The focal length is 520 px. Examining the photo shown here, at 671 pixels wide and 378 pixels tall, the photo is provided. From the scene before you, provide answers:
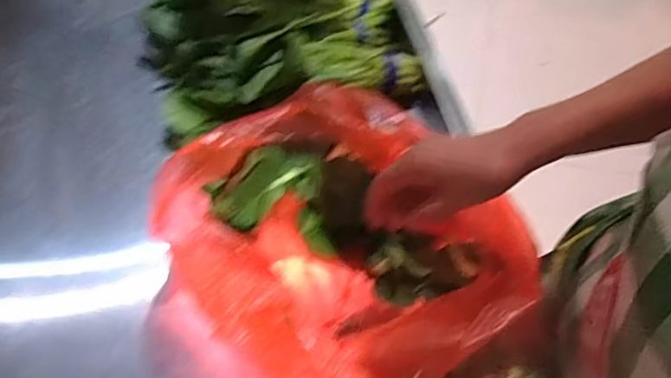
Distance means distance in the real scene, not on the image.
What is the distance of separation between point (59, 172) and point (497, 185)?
46.2 centimetres

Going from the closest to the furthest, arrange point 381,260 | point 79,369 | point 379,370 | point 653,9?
point 379,370 < point 79,369 < point 381,260 < point 653,9

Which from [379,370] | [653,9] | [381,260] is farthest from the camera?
[653,9]

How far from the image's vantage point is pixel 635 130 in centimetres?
38.2

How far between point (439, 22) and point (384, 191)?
1430 mm

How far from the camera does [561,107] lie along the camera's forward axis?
397 mm

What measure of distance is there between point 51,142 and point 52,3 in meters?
0.23

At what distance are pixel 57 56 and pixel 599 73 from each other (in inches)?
65.04

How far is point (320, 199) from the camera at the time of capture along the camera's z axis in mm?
579

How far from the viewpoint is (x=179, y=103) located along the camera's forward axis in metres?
0.61

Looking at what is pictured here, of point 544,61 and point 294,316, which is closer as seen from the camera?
point 294,316

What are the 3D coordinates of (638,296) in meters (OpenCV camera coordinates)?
(0.144, 0.051, 0.231)

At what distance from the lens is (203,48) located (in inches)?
24.41

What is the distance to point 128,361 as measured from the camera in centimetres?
50.0

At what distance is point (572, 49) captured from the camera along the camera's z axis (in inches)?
68.38

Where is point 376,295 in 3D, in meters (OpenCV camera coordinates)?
(0.048, 0.123, 0.593)

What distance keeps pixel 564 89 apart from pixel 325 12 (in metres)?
1.37

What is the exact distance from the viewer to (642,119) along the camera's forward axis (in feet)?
1.22

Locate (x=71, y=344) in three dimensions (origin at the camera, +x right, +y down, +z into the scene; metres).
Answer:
(-0.240, 0.143, 0.494)

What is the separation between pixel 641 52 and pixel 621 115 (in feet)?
5.32

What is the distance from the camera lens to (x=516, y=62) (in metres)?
1.77

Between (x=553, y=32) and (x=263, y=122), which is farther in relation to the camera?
(x=553, y=32)
